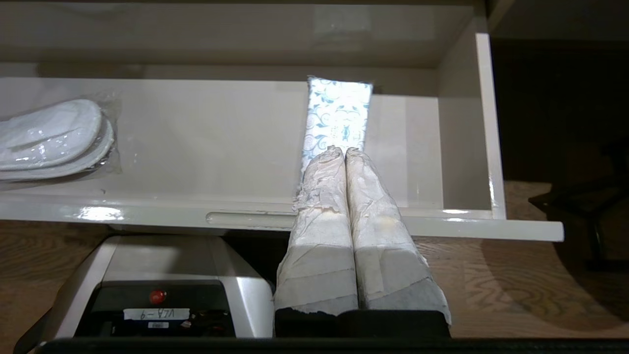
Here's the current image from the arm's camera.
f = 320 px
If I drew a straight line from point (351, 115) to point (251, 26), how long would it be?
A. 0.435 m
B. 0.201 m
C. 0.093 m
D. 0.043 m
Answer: B
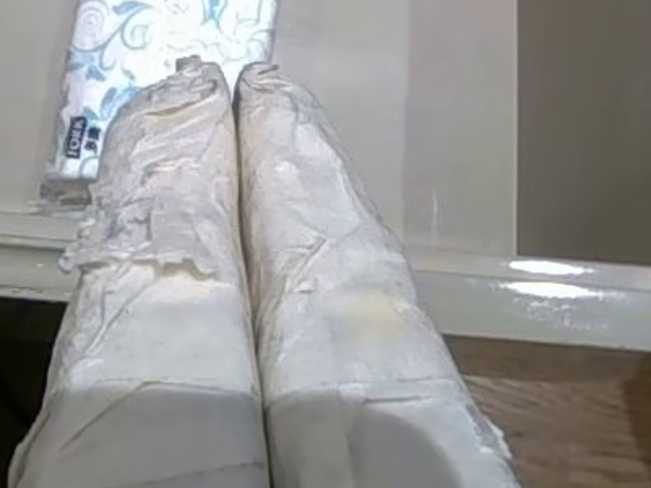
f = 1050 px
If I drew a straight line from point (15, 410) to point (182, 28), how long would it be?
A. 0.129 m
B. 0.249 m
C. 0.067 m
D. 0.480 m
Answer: D
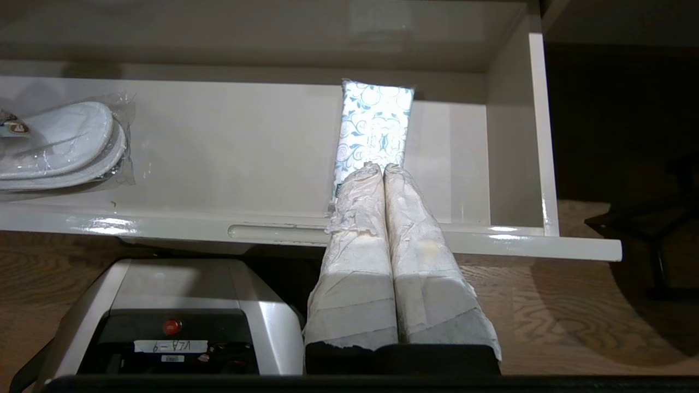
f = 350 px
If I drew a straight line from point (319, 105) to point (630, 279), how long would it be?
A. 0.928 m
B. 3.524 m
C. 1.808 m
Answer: A
